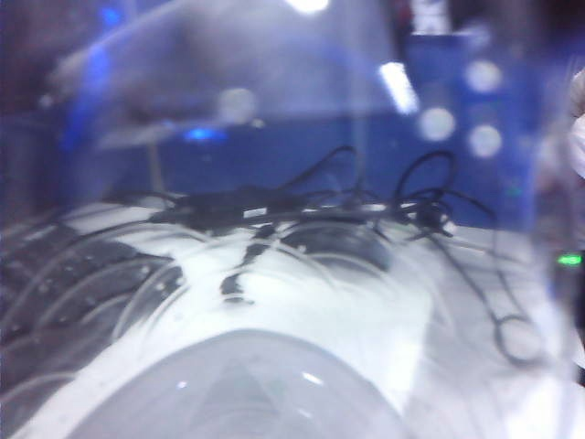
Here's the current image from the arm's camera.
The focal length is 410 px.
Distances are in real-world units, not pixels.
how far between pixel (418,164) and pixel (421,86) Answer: Pixel (421,86) lies at a distance from pixel (418,164) of about 9.9 cm.
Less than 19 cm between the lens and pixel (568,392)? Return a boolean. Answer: false
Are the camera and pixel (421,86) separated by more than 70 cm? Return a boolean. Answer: false
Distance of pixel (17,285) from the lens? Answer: From the viewpoint of this photo, pixel (17,285) is 28.0 cm away.
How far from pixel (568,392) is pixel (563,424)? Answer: The real-world distance between pixel (563,424) and pixel (568,392) is approximately 3.2 cm.
